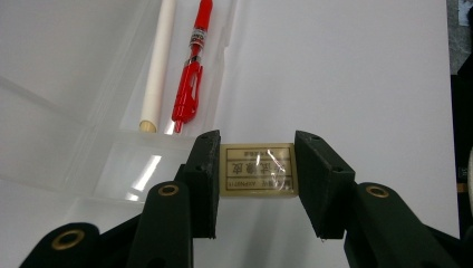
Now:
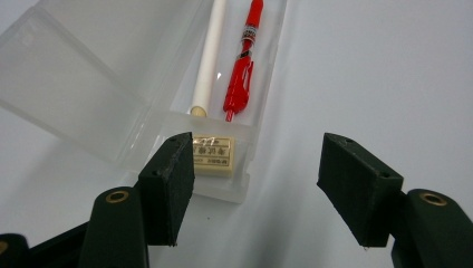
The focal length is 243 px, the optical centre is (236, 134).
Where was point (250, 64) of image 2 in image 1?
[199, 69]
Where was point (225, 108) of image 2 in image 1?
[174, 119]
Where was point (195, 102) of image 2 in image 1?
[143, 116]
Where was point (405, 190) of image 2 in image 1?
[358, 185]
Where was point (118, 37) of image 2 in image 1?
[64, 52]
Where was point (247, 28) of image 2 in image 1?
[195, 31]
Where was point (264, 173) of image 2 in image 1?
hidden
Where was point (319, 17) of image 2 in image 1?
[271, 10]
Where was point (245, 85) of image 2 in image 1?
[194, 92]
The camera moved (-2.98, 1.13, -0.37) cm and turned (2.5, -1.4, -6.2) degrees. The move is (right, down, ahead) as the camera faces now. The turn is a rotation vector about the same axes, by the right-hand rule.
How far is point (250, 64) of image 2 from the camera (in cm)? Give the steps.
Match in image 1: (199, 69)
Lens distortion: small
Without the rotation = (199, 69) rotated by (-2.5, 1.4, 6.2) degrees = (212, 77)
Disparity in x = 212 − 250 = -38 px
Pixels from centre = 212 − 236 = -24 px
Depth = (focal length × move right − pixels from centre × move ahead) / disparity = (243 × (-2.98) − (-24) × (-0.37)) / (-38) = (-724.14 − 8.88) / (-38) = -733.02 / (-38) = 19.3 cm
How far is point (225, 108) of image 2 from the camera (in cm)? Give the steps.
Match in image 1: (174, 119)
Lens distortion: small
Without the rotation = (174, 119) rotated by (-2.5, 1.4, 6.2) degrees = (182, 123)
Disparity in x = 182 − 225 = -43 px
Pixels from centre = 182 − 236 = -54 px
Depth = (focal length × move right − pixels from centre × move ahead) / disparity = (243 × (-2.98) − (-54) × (-0.37)) / (-43) = (-724.14 − 19.98) / (-43) = -744.12 / (-43) = 17.3 cm
